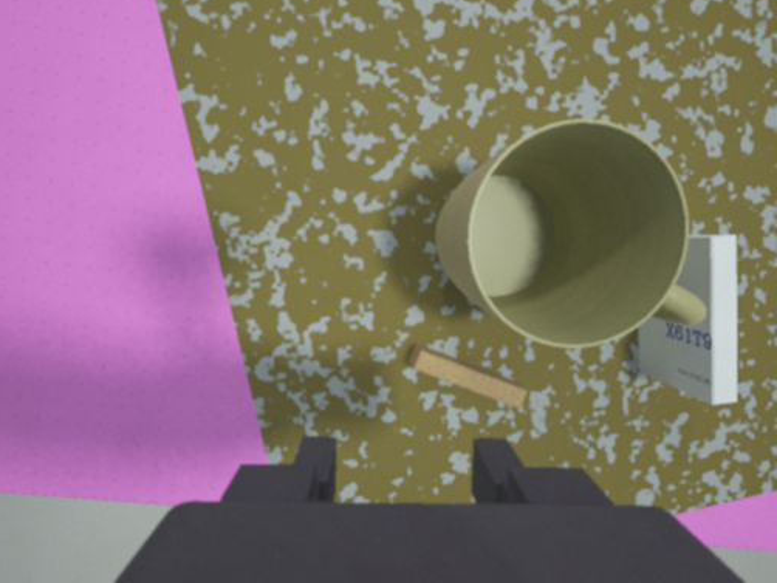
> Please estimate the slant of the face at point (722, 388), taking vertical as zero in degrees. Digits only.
88
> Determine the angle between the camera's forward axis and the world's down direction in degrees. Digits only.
8
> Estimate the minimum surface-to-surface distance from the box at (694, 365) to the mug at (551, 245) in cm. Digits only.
1
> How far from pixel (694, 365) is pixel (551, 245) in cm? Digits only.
9
